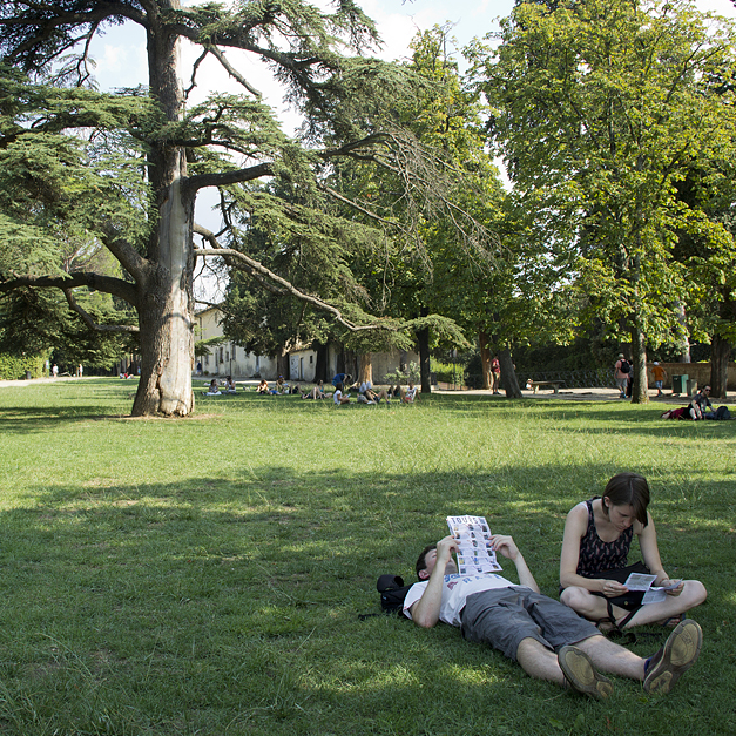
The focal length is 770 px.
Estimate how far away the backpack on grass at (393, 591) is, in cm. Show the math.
Edge pixels: (389, 574), (389, 612)
Real size ≈ 22.4 cm
Size in the image = 612 - 574 = 38 px
Distance = focal length · real size / size in the image = 770 · 22.4 / 38 = 453.9 cm
